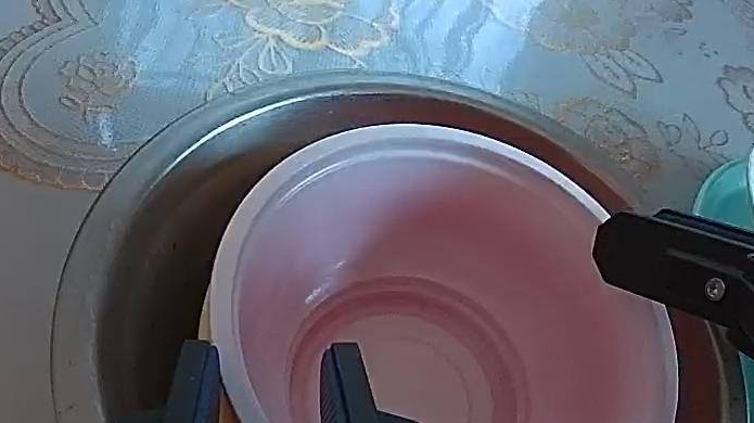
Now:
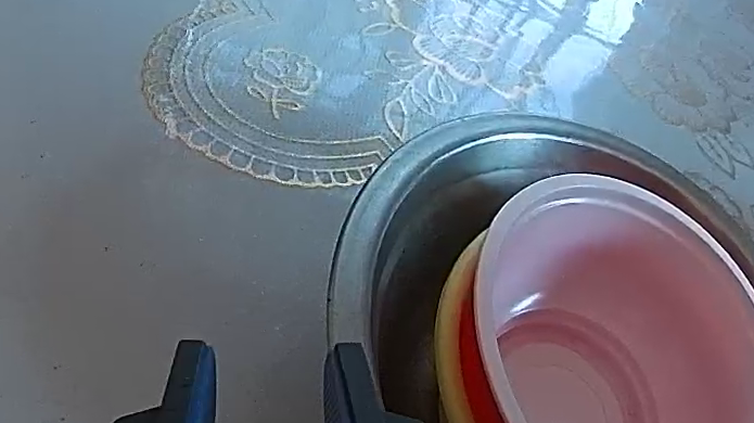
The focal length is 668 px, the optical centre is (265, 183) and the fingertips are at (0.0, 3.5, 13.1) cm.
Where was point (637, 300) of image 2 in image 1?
[479, 251]
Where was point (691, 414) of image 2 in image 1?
[558, 375]
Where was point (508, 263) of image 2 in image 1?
[292, 236]
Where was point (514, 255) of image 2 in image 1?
[301, 226]
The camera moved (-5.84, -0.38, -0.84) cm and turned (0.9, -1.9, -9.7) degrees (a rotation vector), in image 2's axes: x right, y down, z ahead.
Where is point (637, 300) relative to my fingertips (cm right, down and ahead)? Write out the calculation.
In image 1: (479, 251)
Lens distortion: too large to triangulate
Depth by eye: about 19.0 cm
Right of the camera: about 12.1 cm
Down from the camera: about 3.8 cm
Offset = (right, down, depth) - fingertips = (12.1, 3.8, 19.0) - (0.0, 3.5, 13.1) = (12.1, 0.3, 5.9) cm
Between the fingers? no
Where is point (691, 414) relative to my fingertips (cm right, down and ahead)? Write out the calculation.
In image 1: (558, 375)
Lens distortion: too large to triangulate
Depth by eye: about 17.0 cm
Right of the camera: about 13.4 cm
Down from the camera: about 7.3 cm
Offset = (right, down, depth) - fingertips = (13.4, 7.3, 17.0) - (0.0, 3.5, 13.1) = (13.4, 3.8, 3.9) cm
Between the fingers? no
